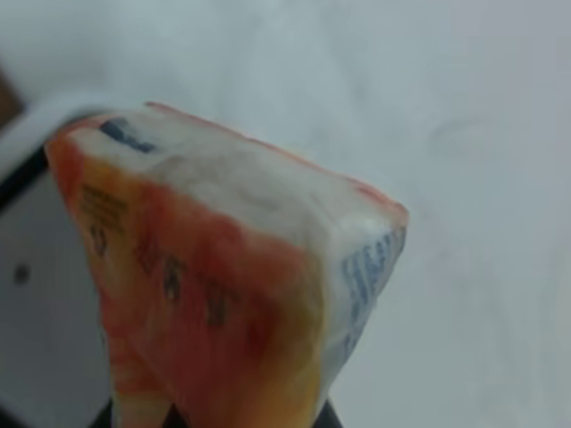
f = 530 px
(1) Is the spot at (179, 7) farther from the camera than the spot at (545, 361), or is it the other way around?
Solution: spot at (545, 361)
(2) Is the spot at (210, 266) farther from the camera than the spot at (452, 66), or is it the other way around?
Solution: spot at (452, 66)
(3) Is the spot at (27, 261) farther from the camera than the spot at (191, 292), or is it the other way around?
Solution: spot at (27, 261)
